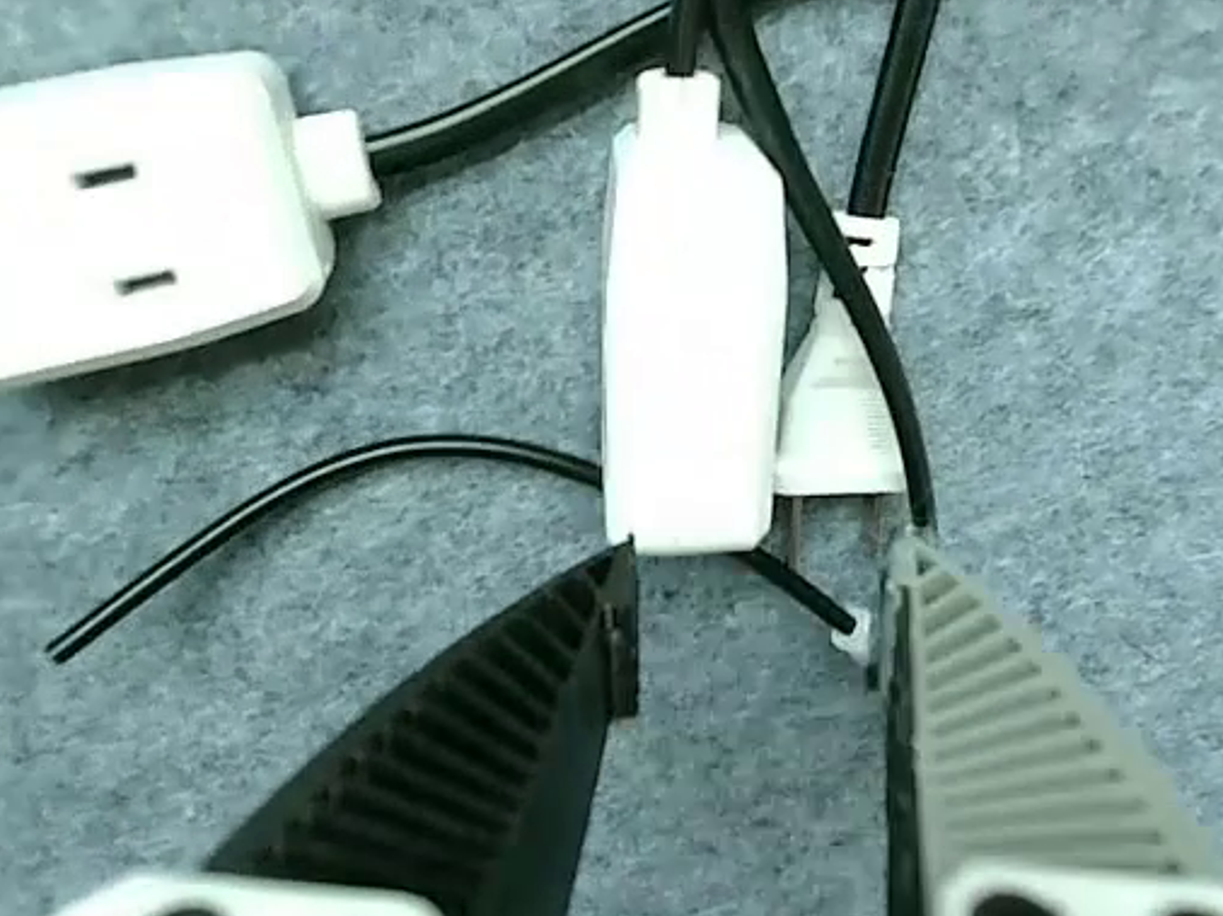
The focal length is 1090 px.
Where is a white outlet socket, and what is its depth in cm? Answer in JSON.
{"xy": [100, 216], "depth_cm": 11.6}
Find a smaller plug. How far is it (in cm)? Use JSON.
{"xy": [847, 385], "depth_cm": 15.1}
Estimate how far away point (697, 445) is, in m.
0.14
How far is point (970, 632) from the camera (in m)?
0.11
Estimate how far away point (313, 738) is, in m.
0.18
